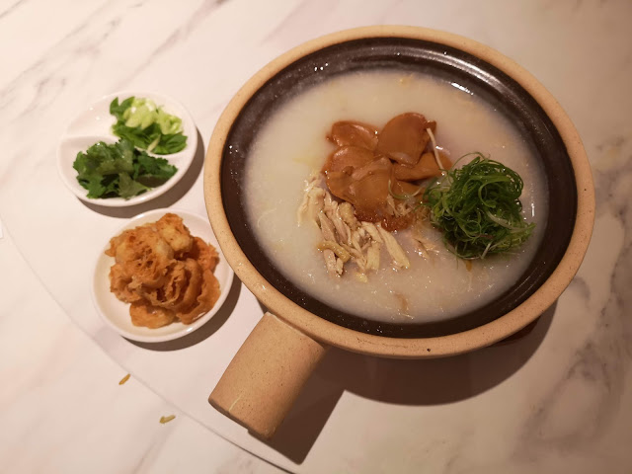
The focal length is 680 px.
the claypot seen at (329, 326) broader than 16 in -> no
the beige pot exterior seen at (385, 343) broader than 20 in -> no
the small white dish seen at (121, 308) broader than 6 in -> no
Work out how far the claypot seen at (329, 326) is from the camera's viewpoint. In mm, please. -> About 354 mm from the camera.
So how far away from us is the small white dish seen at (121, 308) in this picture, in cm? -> I'd say 45.3 cm.
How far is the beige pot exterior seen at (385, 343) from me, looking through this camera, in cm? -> It's about 34.9 cm away.
